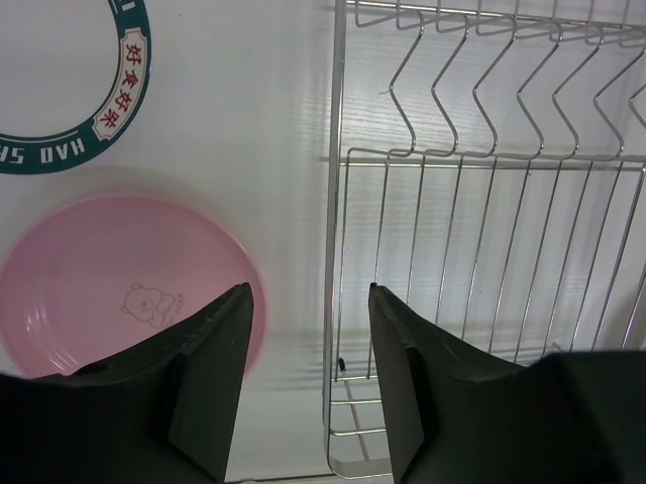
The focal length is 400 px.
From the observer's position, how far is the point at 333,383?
0.381 m

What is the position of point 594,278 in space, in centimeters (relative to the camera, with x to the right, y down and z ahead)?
(27.0, 3.7, 39.6)

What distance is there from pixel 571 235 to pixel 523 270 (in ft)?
0.180

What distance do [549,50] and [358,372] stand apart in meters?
0.325

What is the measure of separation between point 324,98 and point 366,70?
0.126ft

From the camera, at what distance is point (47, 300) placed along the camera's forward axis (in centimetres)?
30.7

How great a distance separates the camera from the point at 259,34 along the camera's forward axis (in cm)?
27.8

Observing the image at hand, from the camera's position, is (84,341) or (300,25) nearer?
(300,25)

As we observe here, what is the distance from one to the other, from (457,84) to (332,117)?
0.342ft

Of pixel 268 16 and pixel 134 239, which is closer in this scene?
pixel 268 16

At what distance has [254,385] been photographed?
1.209 feet

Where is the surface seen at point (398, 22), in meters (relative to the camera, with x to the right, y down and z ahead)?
(0.053, -0.163, 0.290)

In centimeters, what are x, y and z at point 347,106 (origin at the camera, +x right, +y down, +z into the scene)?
(1.6, -10.5, 30.3)

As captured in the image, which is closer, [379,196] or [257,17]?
[257,17]

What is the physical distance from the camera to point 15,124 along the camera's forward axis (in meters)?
0.268

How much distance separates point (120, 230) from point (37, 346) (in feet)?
0.383

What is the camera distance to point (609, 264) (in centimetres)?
39.4

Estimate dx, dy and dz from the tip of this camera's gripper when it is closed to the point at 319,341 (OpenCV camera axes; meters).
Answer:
(0.000, 0.073, 0.216)

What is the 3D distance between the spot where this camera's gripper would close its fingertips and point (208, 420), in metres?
0.064

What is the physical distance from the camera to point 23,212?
28.7 cm

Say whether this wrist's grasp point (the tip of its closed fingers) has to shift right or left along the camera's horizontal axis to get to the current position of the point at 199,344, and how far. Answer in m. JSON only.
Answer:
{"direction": "left", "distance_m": 0.022}

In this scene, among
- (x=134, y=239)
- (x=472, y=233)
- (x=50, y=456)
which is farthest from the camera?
(x=472, y=233)

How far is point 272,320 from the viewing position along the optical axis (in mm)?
350

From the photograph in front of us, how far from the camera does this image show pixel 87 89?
0.270 meters

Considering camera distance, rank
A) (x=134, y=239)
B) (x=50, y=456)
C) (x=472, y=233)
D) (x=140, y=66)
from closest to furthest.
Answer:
(x=50, y=456)
(x=140, y=66)
(x=134, y=239)
(x=472, y=233)

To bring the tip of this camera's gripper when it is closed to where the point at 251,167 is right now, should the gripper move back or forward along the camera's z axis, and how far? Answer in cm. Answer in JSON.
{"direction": "forward", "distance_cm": 15.7}

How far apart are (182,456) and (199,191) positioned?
0.826 feet
